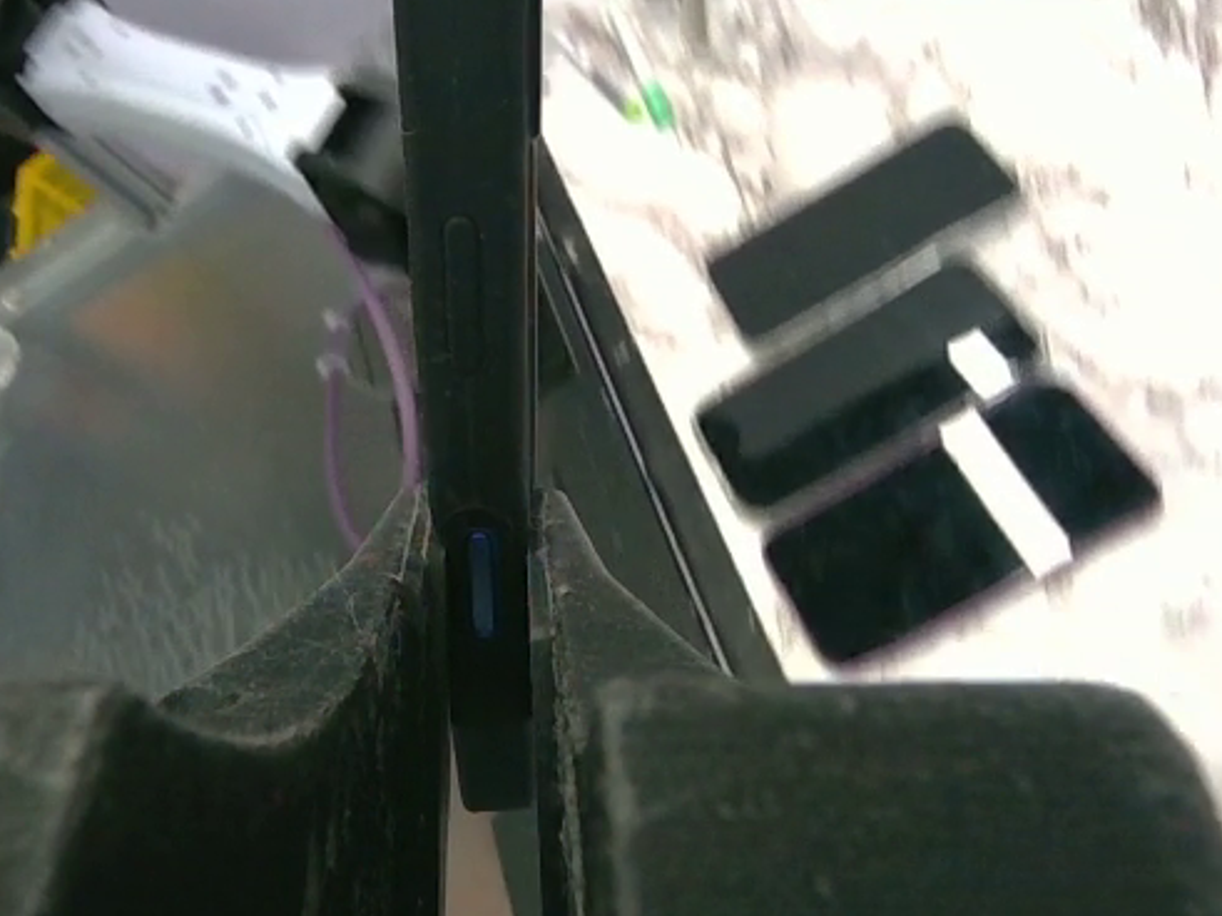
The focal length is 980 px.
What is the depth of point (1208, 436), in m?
0.375
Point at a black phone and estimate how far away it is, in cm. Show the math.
Position in the image: (946, 342)
Endpoints: (725, 473), (1009, 306)
Size in the image = sqrt((1009 - 725)^2 + (473 - 306)^2) = 329 px
Real size ≈ 14.4 cm
Depth = focal length * real size / size in the image = 980 * 14.4 / 329 = 42.9 cm
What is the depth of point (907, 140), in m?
0.499
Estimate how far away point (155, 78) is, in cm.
51.7
